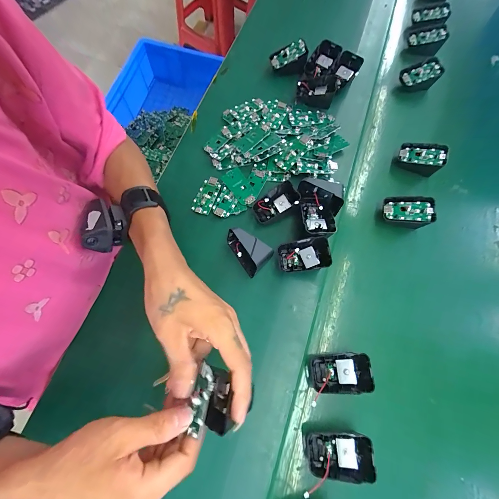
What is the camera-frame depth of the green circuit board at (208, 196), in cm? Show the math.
Edges: (216, 177), (198, 214)
Actual size across the line of sight: about 6.4 cm
Apparent size = sqrt((216 - 198)^2 + (214 - 177)^2) = 41 px
Focal length: about 260 px
Distance from the camera = focal length * actual size / apparent size = 260 * 6.4 / 41 = 40.6 cm
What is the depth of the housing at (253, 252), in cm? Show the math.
Edges: (229, 229), (266, 263)
Actual size across the line of sight: about 7.1 cm
Apparent size = sqrt((266 - 229)^2 + (263 - 229)^2) = 50 px
Distance from the camera = focal length * actual size / apparent size = 260 * 7.1 / 50 = 36.9 cm
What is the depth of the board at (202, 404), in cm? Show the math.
Edges: (209, 364), (191, 436)
Actual size across the line of sight: about 6.7 cm
Apparent size = sqrt((209 - 191)^2 + (436 - 364)^2) = 74 px
Distance from the camera = focal length * actual size / apparent size = 260 * 6.7 / 74 = 23.5 cm
